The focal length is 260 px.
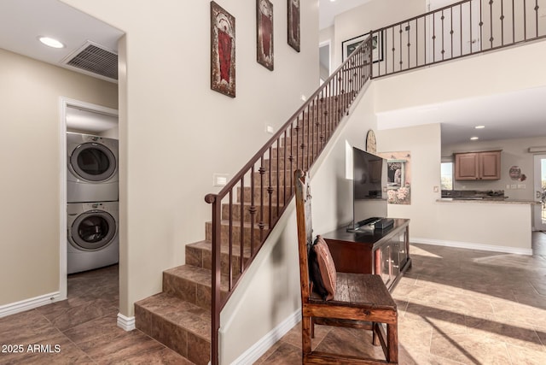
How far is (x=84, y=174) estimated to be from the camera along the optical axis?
3.51m

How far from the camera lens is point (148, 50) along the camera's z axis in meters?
2.30

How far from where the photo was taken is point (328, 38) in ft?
23.5

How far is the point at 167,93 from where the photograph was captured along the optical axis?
2449mm

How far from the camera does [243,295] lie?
5.70 feet

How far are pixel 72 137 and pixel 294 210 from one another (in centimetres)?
307

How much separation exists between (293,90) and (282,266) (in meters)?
3.14

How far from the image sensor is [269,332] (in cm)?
196

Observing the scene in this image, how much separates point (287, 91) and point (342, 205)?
206 cm

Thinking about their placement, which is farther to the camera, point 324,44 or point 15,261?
point 324,44

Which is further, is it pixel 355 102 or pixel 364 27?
pixel 364 27

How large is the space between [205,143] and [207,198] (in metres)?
1.41

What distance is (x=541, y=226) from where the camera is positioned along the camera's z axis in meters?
7.35

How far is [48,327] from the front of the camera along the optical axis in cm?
218

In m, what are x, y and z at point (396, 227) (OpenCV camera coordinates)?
(1.53, 0.56, 3.23)

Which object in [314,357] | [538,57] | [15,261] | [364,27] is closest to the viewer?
[314,357]

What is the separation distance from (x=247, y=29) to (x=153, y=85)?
1725 millimetres

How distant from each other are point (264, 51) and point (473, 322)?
3827 millimetres

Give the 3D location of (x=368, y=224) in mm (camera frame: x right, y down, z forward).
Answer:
(1187, 517, 3221)

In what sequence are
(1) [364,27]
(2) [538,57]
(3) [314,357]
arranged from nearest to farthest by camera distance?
(3) [314,357], (2) [538,57], (1) [364,27]

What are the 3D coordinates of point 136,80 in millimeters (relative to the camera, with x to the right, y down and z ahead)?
(-1155, -862, 2211)

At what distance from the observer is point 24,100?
2475 millimetres

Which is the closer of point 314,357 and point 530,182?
point 314,357
